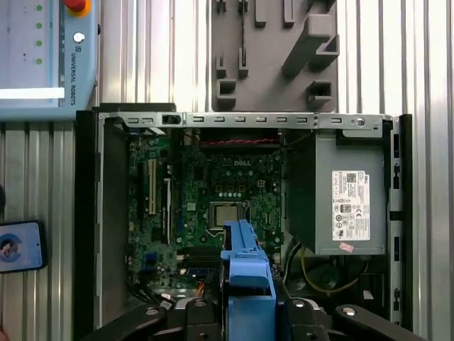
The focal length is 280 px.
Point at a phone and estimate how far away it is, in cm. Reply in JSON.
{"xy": [23, 241], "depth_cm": 44.4}
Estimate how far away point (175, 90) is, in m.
0.465
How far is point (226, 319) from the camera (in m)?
0.128
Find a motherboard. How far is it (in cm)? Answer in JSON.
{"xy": [191, 186], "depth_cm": 44.9}
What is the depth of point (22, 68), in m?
0.434
